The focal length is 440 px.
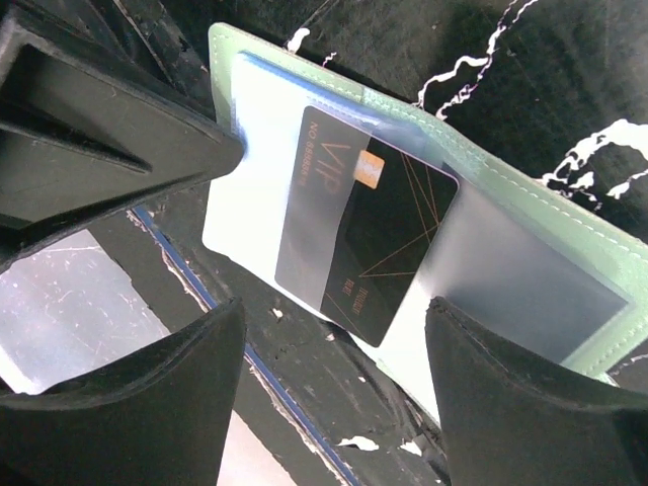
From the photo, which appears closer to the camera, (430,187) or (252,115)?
(430,187)

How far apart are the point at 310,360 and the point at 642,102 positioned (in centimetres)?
17.8

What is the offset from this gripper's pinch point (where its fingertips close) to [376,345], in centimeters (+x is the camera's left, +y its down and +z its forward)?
(-1.8, 2.2, 3.3)

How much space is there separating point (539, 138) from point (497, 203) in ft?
0.069

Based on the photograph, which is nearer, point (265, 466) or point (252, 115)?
point (252, 115)

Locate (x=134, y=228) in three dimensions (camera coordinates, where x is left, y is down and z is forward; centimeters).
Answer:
(10.2, -0.8, 24.0)

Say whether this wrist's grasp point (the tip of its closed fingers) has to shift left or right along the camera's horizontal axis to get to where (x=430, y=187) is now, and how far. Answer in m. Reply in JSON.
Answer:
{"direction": "right", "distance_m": 0.030}

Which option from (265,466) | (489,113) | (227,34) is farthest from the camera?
(265,466)

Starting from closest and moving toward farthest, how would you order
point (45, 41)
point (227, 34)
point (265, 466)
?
point (45, 41) → point (227, 34) → point (265, 466)

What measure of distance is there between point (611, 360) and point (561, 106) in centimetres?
8.0

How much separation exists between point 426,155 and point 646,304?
76mm

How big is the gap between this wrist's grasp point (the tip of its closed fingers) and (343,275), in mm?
25

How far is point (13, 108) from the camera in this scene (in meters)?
0.113

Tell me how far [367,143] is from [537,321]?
7.9 cm

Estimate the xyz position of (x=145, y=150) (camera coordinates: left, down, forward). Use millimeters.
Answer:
(56, -29, 140)

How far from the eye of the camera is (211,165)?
6.21 inches

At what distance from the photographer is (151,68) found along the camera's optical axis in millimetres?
182

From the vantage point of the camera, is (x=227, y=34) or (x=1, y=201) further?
(x=227, y=34)

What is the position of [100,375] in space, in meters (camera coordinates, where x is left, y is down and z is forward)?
(0.042, 0.025, 0.083)

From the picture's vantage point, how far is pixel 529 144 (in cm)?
12.0

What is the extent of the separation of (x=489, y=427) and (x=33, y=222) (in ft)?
0.447

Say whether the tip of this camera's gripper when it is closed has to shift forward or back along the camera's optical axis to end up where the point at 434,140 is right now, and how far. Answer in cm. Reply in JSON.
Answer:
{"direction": "back", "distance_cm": 2.1}

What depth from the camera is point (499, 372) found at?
0.270 ft

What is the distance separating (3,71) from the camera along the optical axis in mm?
99

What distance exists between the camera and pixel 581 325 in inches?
5.18

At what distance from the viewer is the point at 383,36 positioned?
12.6cm

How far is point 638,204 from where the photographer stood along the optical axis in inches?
4.46
